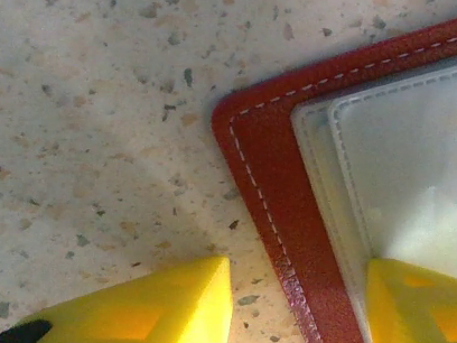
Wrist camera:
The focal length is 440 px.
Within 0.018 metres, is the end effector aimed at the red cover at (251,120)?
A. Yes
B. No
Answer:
B
